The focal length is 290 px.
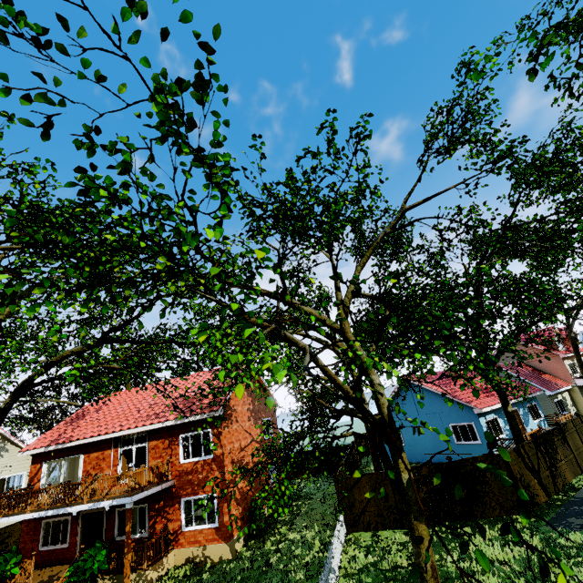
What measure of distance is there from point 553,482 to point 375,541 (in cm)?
954

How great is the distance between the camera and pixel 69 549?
15.8 metres

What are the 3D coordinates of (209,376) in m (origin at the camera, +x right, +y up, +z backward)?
(-5.90, -6.16, -21.09)

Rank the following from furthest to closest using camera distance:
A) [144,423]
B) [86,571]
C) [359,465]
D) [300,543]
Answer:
1. [359,465]
2. [144,423]
3. [300,543]
4. [86,571]

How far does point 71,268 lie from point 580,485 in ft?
75.1

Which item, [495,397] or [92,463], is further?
[495,397]

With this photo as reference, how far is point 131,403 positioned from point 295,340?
63.8 feet

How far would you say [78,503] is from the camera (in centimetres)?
1402

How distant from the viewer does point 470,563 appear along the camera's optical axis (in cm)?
1030

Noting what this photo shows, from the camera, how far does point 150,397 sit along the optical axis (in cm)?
2008

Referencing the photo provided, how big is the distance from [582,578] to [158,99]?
15.1 m

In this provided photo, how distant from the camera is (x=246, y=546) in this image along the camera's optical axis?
1522 centimetres

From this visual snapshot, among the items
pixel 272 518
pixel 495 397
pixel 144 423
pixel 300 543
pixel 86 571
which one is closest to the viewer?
pixel 86 571

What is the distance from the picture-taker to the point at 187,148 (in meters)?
3.08

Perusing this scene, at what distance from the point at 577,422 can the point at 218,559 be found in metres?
22.5

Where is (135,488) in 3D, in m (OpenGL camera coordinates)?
(-7.16, -9.04, -13.37)

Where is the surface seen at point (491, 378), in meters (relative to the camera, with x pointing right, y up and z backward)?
(9.63, -4.19, -14.04)

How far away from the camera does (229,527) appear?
777 cm

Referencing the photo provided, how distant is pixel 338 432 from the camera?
72.0m

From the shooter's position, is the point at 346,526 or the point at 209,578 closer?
the point at 209,578

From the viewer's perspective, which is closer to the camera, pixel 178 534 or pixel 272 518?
pixel 178 534

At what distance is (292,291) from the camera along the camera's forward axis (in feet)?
11.6

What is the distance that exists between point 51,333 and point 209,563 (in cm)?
1456
